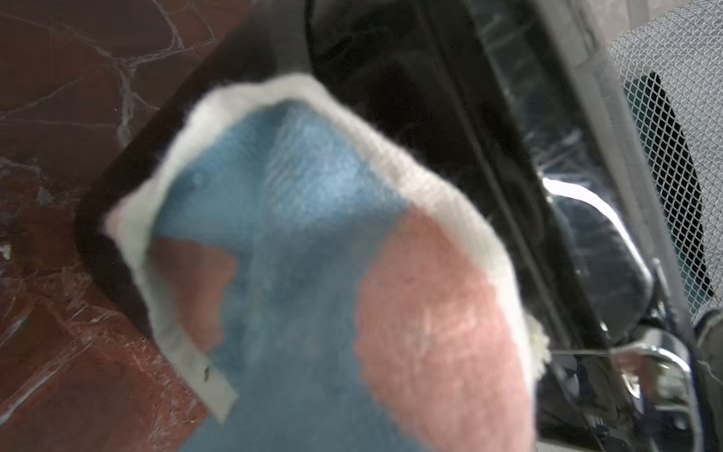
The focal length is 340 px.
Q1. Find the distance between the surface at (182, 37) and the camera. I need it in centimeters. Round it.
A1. 26 centimeters.

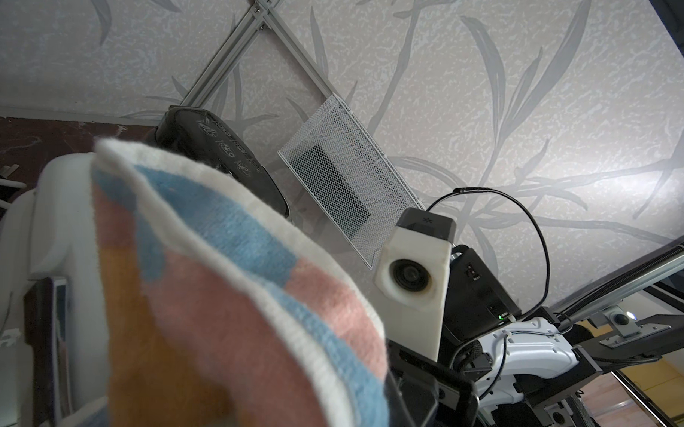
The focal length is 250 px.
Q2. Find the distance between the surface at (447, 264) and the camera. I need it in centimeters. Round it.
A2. 12 centimeters.

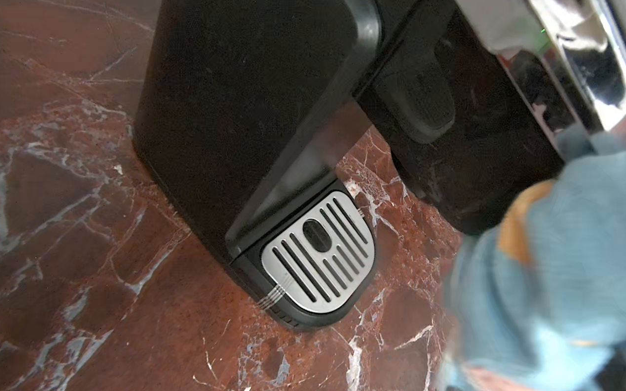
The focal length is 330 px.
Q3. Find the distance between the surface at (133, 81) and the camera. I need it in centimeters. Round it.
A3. 28 centimeters.

